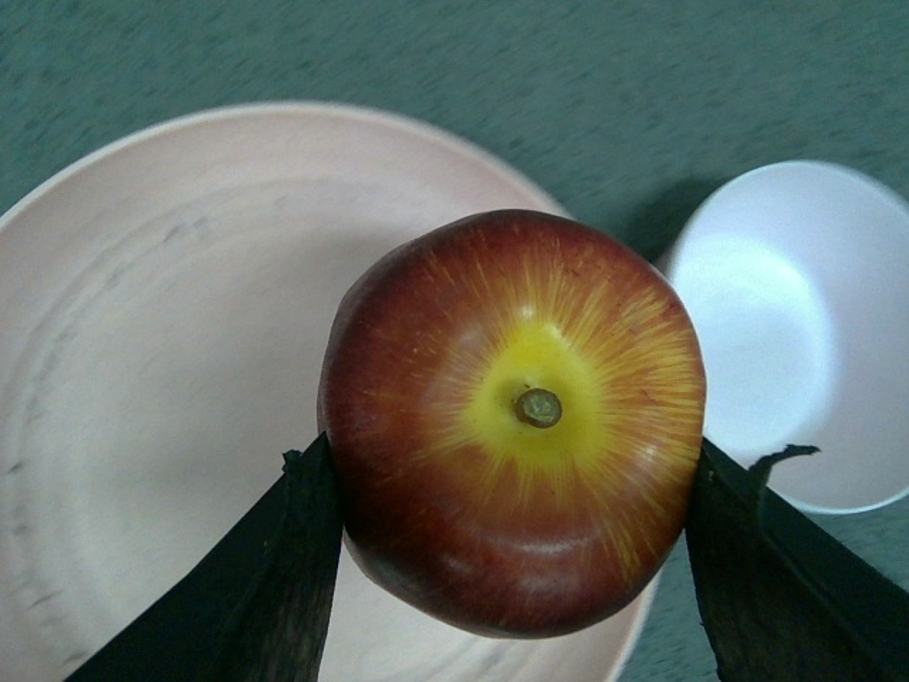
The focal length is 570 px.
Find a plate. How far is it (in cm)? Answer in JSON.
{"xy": [178, 270], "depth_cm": 18.3}
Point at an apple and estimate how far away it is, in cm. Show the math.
Pixel: (513, 382)
Endpoints: (464, 629), (551, 216)
Size in the image = sqrt((551 - 464)**2 + (629 - 216)**2) = 422 px
True size ~ 7.0 cm
Depth = focal length * true size / size in the image = 570 * 7.0 / 422 = 9.5 cm
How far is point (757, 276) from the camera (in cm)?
23.6
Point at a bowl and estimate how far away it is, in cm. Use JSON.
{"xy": [787, 270], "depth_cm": 23.8}
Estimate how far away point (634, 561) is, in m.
0.09
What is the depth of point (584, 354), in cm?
9.1
